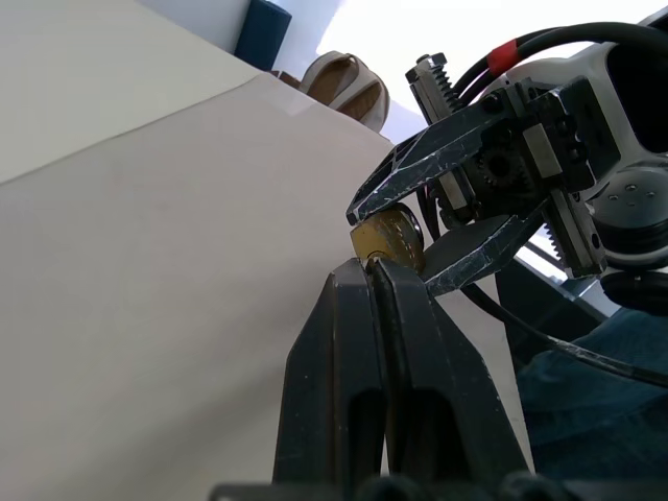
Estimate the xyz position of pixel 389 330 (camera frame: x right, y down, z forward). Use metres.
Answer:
(0.010, 0.013, 0.070)

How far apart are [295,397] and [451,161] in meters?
0.09

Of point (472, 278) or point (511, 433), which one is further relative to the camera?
point (472, 278)

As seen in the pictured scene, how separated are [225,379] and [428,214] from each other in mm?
136

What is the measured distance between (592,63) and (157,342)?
23.2 cm

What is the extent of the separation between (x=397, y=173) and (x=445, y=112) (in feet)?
0.18

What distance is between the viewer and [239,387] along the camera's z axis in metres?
0.22

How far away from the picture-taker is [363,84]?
1109 millimetres

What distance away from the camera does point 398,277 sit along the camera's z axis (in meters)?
0.08

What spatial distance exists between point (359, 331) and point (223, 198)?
0.978 feet

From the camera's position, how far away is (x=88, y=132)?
0.33m

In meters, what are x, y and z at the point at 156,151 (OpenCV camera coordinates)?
(-0.152, -0.085, 0.350)

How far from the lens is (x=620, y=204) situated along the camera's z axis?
256 mm

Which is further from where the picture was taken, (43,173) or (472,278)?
(43,173)

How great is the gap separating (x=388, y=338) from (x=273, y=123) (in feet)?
1.61

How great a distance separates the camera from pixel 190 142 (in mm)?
390

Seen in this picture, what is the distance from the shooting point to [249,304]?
267 millimetres

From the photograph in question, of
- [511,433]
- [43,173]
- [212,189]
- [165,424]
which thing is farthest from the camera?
[212,189]

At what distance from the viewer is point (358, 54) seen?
1310 mm

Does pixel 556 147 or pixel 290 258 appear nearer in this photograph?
pixel 556 147

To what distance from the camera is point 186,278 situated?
0.849 ft

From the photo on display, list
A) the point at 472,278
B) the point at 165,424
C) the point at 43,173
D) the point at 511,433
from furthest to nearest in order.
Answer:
the point at 43,173
the point at 165,424
the point at 472,278
the point at 511,433

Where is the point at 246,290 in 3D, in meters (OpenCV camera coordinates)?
(-0.058, 0.027, 0.275)
